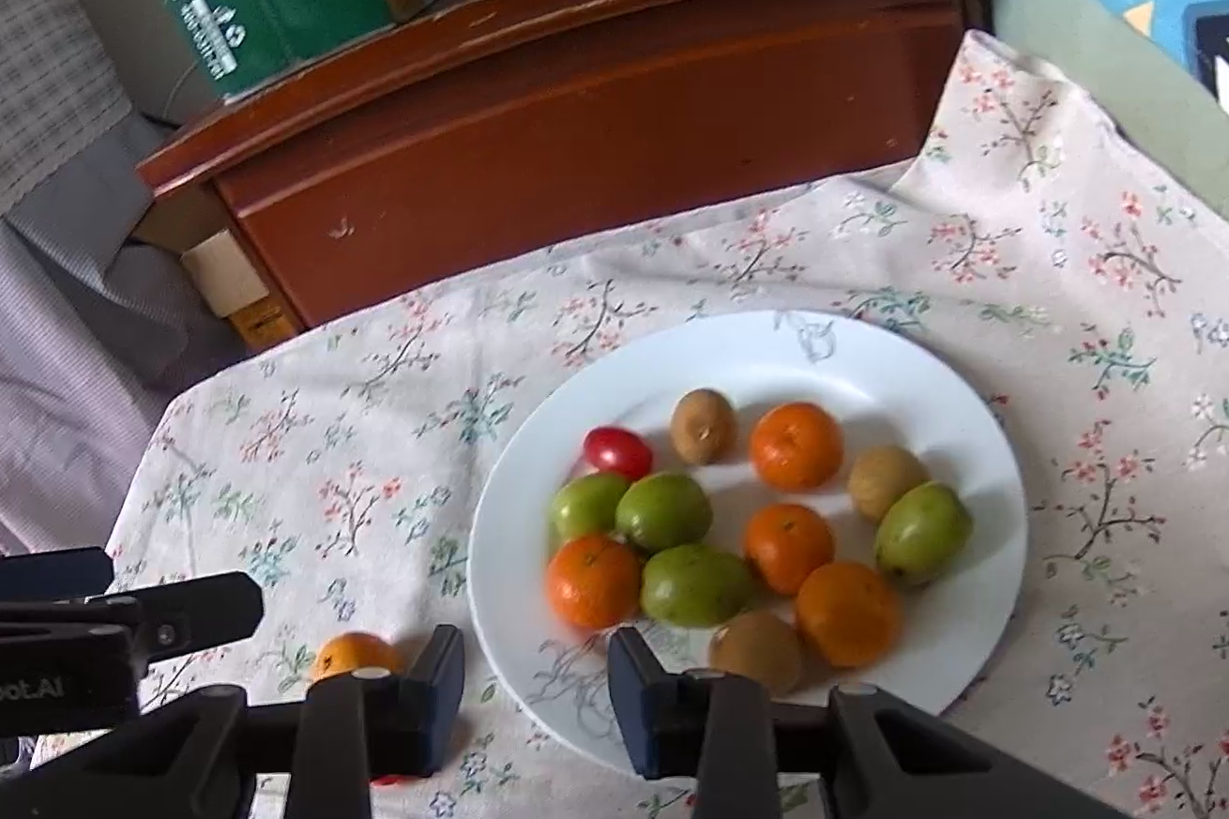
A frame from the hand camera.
**Question:** distance from the small red tomato seen at (x=619, y=451) to the green fruit seen at (x=691, y=586) (centimeters)? Answer in a sentence.
**Answer:** The distance of the small red tomato seen at (x=619, y=451) from the green fruit seen at (x=691, y=586) is about 7 cm.

**Question:** Width across the green fruit seen at (x=691, y=586), please. I need it in centimeters. Answer in a sentence.
**Answer:** The width across the green fruit seen at (x=691, y=586) works out to 3 cm.

**Question:** What distance is the green fruit seen at (x=691, y=586) from the camera at (centimeters)? Answer in a sentence.
**Answer:** In camera coordinates, the green fruit seen at (x=691, y=586) has a depth of 21 cm.

